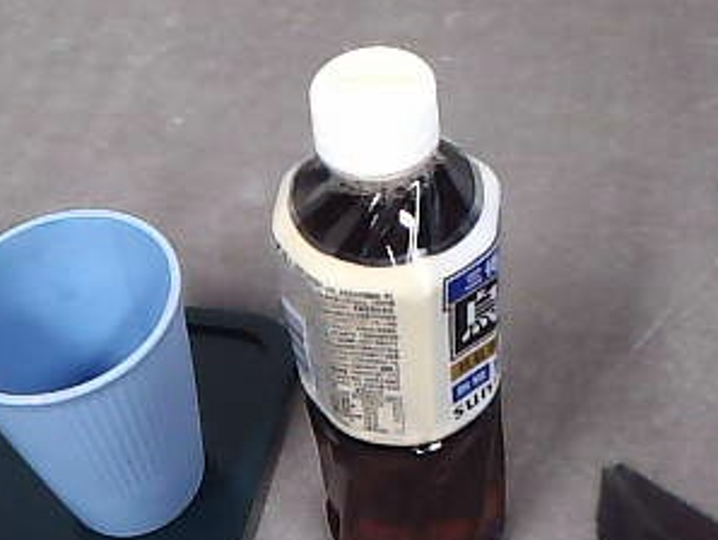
The dark tea bottle seen at 401,360 is at a depth of 28.9 cm.
The distance from the camera to the point at 372,379 is 29.6 cm.
The photo places the point at 584,471 at a depth of 41.9 cm.
The distance from the camera to the point at 37,485 is 42.4 cm.
As the crow flies, the dark tea bottle seen at 401,360 to the point at 468,6 is 37.0 cm.
The distance from the camera to the point at 685,374 comes out to 44.3 cm.
